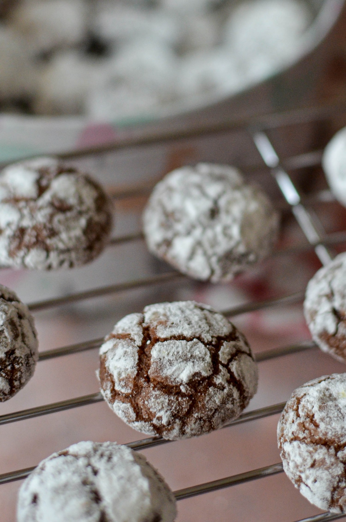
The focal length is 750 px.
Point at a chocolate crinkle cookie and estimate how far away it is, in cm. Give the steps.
Location: (176, 370)
Opposite edges: (101, 365), (256, 375)
Apparent size = sqrt((256 - 101)**2 + (375 - 365)**2) = 155 px
Real size ~ 4.1 cm
Depth = focal length * real size / apparent size = 750 * 4.1 / 155 = 19.8 cm
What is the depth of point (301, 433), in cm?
19.3
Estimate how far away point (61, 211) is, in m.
0.220
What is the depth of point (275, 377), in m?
0.250
